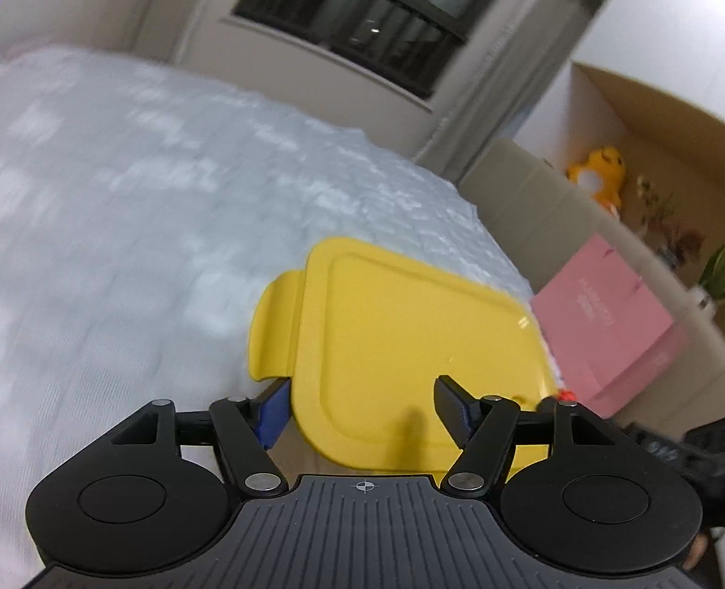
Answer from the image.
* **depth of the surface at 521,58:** 1.6 meters.
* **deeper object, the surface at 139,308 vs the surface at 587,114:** The surface at 587,114.
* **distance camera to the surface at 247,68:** 1.6 meters.
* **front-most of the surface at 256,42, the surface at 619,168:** The surface at 619,168.
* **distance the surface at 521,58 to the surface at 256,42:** 1.6 meters.
